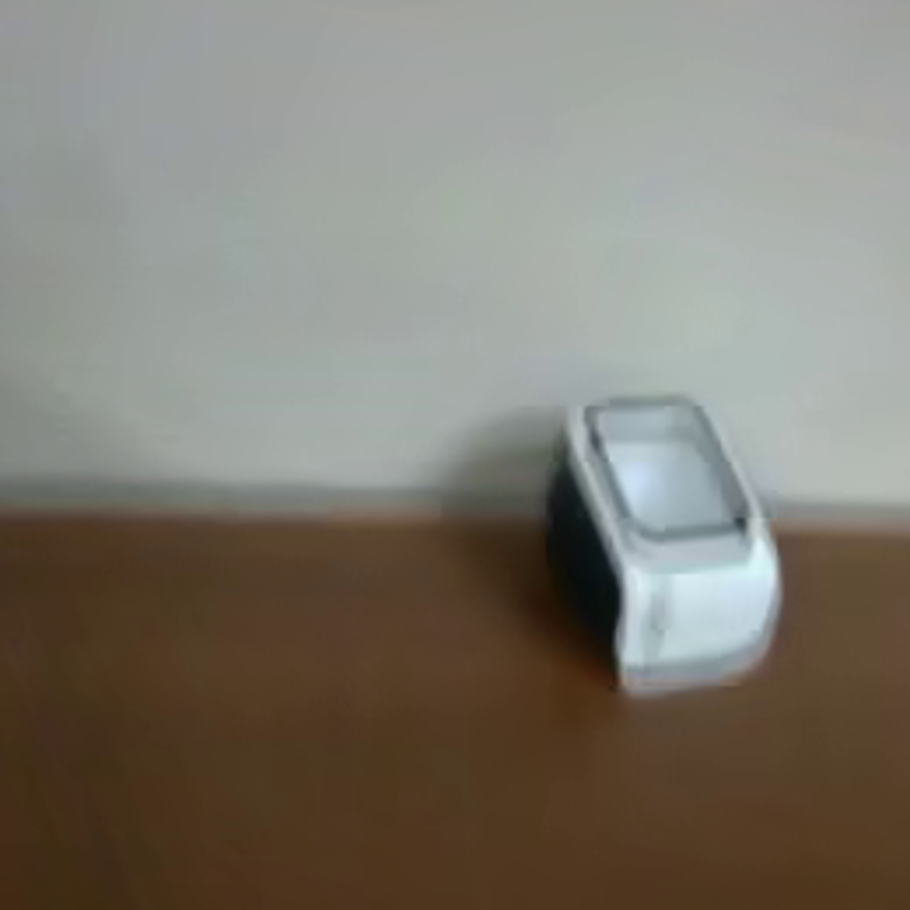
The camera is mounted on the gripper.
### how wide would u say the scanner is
roughly 10.8 centimetres

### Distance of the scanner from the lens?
roughly 54.3 centimetres

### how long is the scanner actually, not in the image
roughly 15.3 centimetres

